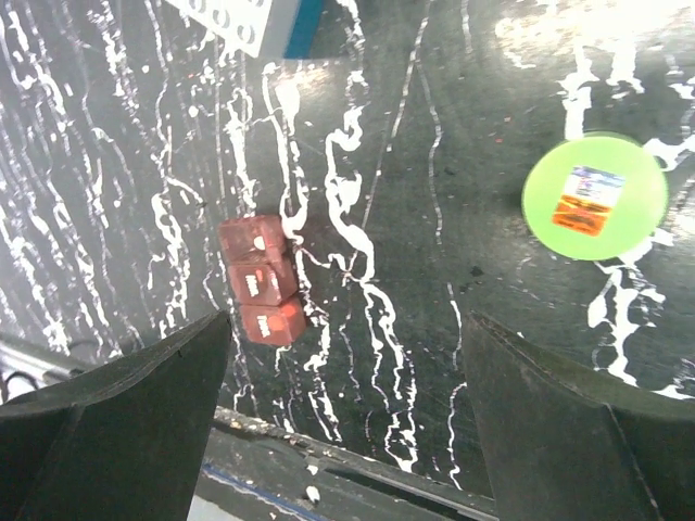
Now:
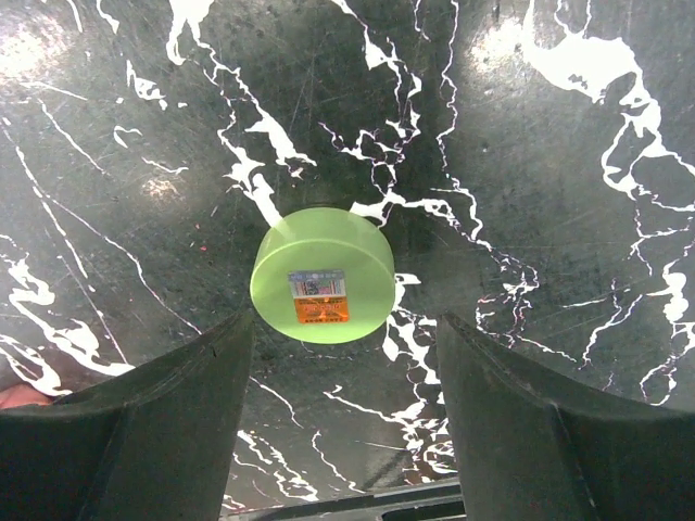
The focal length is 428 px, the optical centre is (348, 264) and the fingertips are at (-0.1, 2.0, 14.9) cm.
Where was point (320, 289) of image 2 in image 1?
[592, 192]
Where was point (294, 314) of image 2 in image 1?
[553, 210]
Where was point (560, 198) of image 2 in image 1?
out of view
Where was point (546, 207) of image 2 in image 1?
out of view
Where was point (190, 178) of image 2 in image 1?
[529, 75]
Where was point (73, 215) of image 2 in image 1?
[423, 81]
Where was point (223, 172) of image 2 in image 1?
[557, 77]
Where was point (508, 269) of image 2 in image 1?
out of view
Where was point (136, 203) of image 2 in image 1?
[475, 85]
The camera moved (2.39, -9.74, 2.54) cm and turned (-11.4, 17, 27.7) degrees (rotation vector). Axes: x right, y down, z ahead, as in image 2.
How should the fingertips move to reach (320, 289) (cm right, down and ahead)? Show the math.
Match in image 1: (592, 192)
Lens distortion: small
Without the rotation = (592, 192) rotated by (11.4, -17, -27.7) degrees = (383, 39)
Disparity in y = 39 - 289 = -250 px
Pixels from centre = 39 - 264 = -225 px
Depth = (focal length * move down - pixels from centre * move ahead) / disparity = (428 * (-9.74) - (-225) * 2.54) / (-250) = (-4168.72 - (-571.5)) / (-250) = -3597.22 / (-250) = 14.4 cm
Right of the camera = (x - centre x) * depth / focal length = (320 - 348) * 14.4 / 428 = -0.9 cm
Down from the camera = (y - centre y) * depth / focal length = (289 - 264) * 14.4 / 428 = 0.8 cm
From the fingertips = (right, down, depth) - fingertips = (-0.9, 0.8, 14.4) - (-0.1, 2.0, 14.9) = (-0.8, -1.2, -0.5) cm
Between the fingers? maybe
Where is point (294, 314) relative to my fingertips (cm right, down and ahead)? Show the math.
Match in image 1: (553, 210)
Lens distortion: small
Without the rotation = (553, 210) rotated by (11.4, -17, -27.7) degrees = (358, 71)
Disparity in y = 71 - 314 = -243 px
Pixels from centre = 71 - 264 = -193 px
Depth = (focal length * move down - pixels from centre * move ahead) / disparity = (428 * (-9.74) - (-193) * 2.54) / (-243) = (-4168.72 - (-490.22)) / (-243) = -3678.5 / (-243) = 15.1 cm
Right of the camera = (x - centre x) * depth / focal length = (294 - 348) * 15.1 / 428 = -1.9 cm
Down from the camera = (y - centre y) * depth / focal length = (314 - 264) * 15.1 / 428 = 1.8 cm
From the fingertips = (right, down, depth) - fingertips = (-1.9, 1.8, 15.1) - (-0.1, 2.0, 14.9) = (-1.8, -0.2, 0.2) cm
Between the fingers? yes
